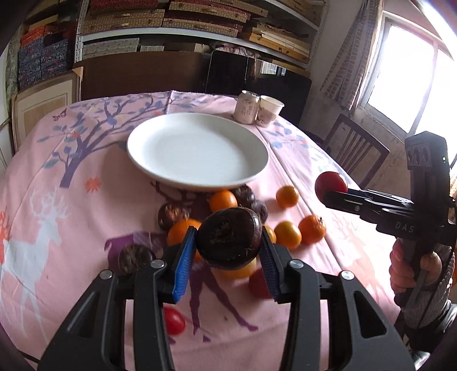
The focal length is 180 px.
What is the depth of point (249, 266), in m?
0.166
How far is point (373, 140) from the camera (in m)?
0.643
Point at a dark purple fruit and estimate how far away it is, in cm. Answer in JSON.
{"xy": [228, 238], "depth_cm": 10.1}
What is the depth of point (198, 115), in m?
0.397
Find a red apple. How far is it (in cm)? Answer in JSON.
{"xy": [331, 182], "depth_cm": 16.8}
